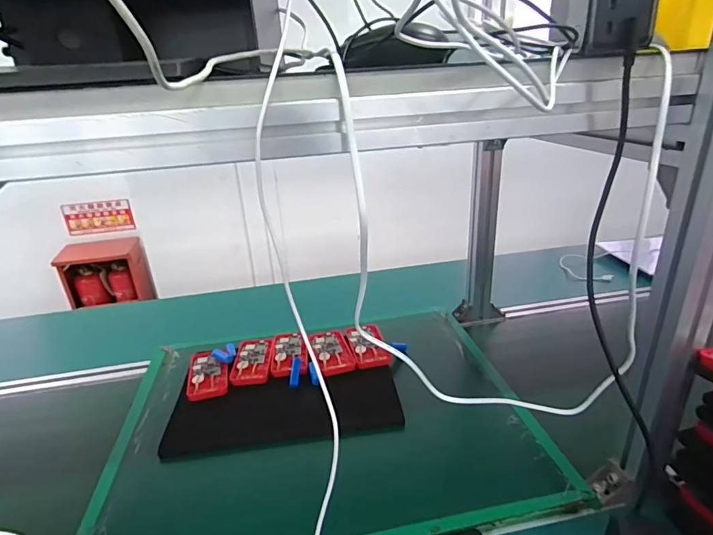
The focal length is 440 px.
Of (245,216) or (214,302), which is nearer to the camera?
(214,302)

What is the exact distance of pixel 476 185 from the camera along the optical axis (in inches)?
33.01

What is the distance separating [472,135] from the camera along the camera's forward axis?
1.175 feet

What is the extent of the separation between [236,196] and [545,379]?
1617 mm

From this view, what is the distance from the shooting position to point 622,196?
1047 millimetres

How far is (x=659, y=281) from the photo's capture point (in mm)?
440

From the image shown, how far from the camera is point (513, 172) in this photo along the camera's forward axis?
4.422 ft

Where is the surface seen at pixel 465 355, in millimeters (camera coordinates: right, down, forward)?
(200, 161, 804)

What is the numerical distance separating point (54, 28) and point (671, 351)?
633mm

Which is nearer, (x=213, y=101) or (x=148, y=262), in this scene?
(x=213, y=101)

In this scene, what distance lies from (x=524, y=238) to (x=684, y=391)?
955mm

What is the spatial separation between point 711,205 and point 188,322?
152.0 cm

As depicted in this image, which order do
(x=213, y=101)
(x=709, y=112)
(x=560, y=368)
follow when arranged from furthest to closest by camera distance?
(x=560, y=368) → (x=709, y=112) → (x=213, y=101)

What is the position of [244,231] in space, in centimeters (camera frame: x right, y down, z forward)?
(-50.1, -16.2, 199.8)

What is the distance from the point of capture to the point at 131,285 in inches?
84.86

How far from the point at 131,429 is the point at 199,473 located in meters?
0.141

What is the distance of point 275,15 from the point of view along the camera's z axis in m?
0.548

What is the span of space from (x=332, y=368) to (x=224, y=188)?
147.2 cm

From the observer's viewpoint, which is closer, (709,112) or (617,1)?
(617,1)

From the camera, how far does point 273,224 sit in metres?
2.026

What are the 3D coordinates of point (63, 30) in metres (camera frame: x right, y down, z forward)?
(-0.242, -0.196, 0.372)

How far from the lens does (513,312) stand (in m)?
0.942

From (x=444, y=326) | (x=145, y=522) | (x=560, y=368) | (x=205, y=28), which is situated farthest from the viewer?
(x=444, y=326)
